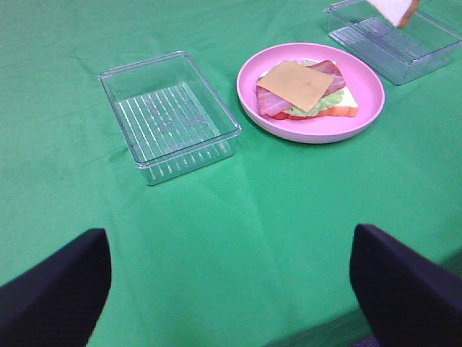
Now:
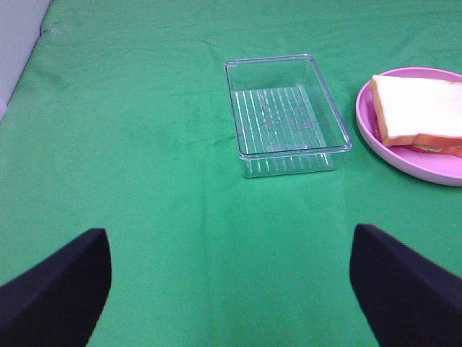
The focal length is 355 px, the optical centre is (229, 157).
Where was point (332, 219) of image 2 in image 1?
[241, 201]
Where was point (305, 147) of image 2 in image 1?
[201, 140]
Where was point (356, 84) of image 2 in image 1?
[233, 70]
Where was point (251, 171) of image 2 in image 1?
[154, 178]
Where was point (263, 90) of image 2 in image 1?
[147, 94]
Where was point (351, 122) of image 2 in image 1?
[238, 106]
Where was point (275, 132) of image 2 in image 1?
[169, 133]
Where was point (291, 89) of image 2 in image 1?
[175, 87]
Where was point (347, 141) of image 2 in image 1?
[237, 125]
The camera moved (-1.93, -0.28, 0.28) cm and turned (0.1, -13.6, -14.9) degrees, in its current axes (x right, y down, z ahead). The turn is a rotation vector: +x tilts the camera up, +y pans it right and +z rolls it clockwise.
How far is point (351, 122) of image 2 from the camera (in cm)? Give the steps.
Match in image 1: (238, 106)
Lens distortion: small
With the camera's turn undone = (238, 106) rotated by (-0.1, 13.6, 14.9) degrees = (337, 120)
Parallax in x = 337 - 351 = -14 px
Pixels from centre = 337 - 229 = 108 px
Depth = (focal length · move right - pixels from centre · move ahead) / parallax = (355 · (-1.93) - 108 · 0.28) / (-14) = (-685.15 - 30.24) / (-14) = -715.39 / (-14) = 51.1 cm
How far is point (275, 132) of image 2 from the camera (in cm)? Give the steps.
Match in image 1: (169, 133)
Lens distortion: small
With the camera's turn undone = (169, 133) rotated by (-0.1, 13.6, 14.9) degrees = (261, 130)
Parallax in x = 261 - 275 = -14 px
Pixels from centre = 261 - 229 = 32 px
Depth = (focal length · move right - pixels from centre · move ahead) / parallax = (355 · (-1.93) - 32 · 0.28) / (-14) = (-685.15 - 8.96) / (-14) = -694.11 / (-14) = 49.6 cm
